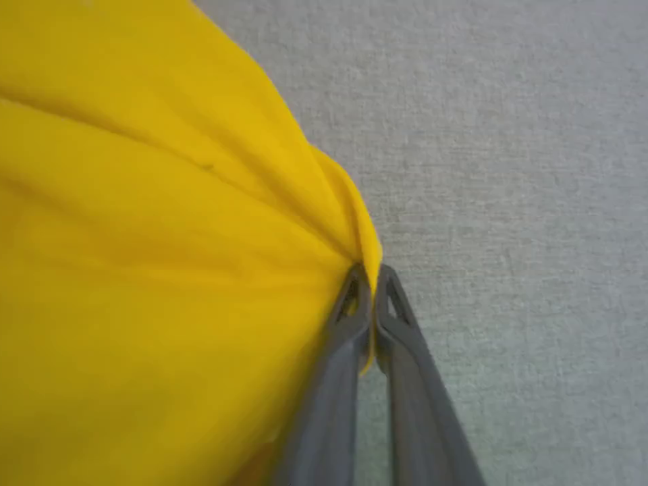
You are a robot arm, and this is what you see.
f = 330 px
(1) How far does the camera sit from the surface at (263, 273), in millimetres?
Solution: 101
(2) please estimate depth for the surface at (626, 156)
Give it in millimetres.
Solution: 129
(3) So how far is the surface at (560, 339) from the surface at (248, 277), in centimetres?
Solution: 10.3
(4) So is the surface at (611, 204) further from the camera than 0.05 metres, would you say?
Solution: yes
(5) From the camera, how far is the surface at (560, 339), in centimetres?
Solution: 10.3
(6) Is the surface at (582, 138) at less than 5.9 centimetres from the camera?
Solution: no
